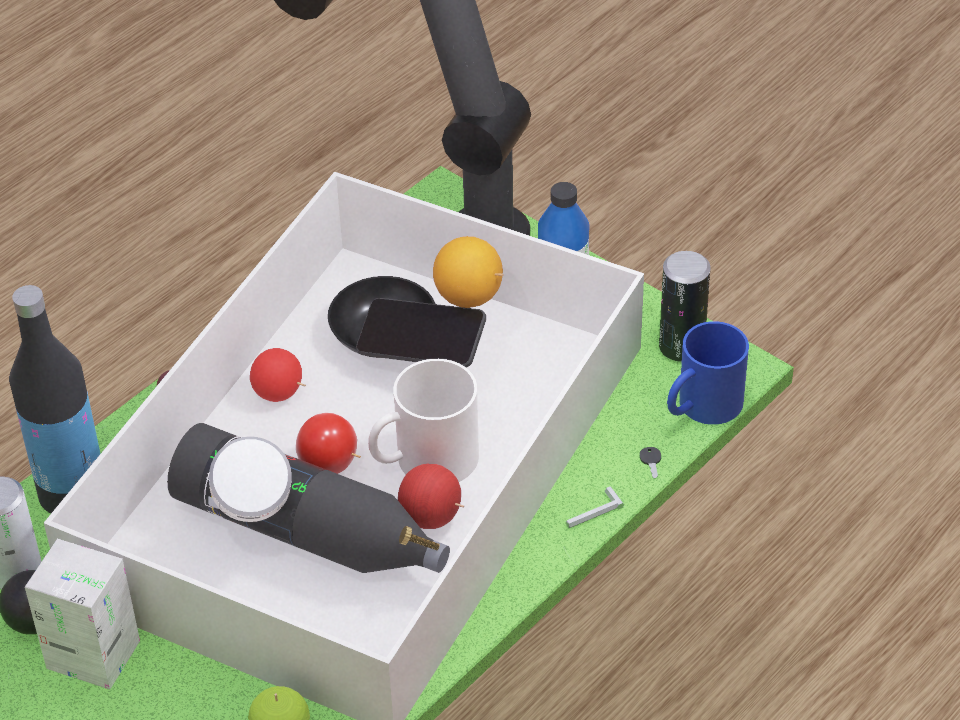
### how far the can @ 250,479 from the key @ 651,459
0.46 meters

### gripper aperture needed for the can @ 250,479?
0.08 meters

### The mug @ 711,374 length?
0.12 meters

